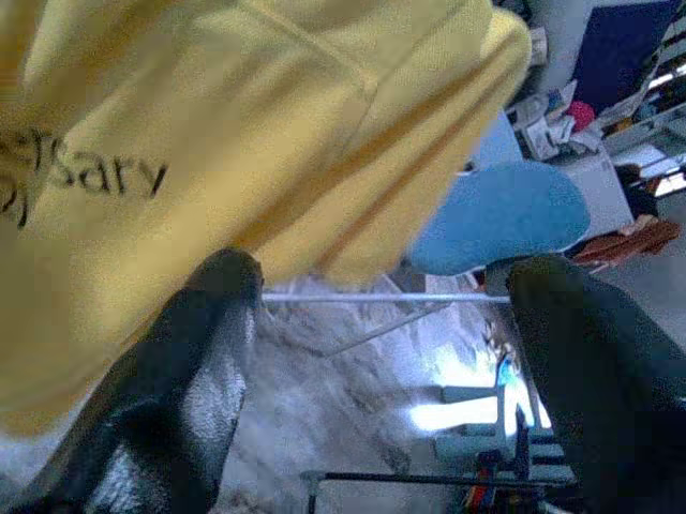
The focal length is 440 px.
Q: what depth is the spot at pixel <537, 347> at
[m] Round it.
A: The spot at pixel <537, 347> sits 0.09 metres from the camera.
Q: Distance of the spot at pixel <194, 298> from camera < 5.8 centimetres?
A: no
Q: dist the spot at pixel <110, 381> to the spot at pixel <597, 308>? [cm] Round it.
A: From the spot at pixel <110, 381> to the spot at pixel <597, 308> it is 8 centimetres.
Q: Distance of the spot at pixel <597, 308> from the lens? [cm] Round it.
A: The camera is separated from the spot at pixel <597, 308> by 7 centimetres.
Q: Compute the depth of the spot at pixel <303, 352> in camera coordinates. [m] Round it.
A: The distance from the camera to the spot at pixel <303, 352> is 1.20 metres.
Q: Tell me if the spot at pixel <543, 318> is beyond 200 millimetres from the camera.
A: no
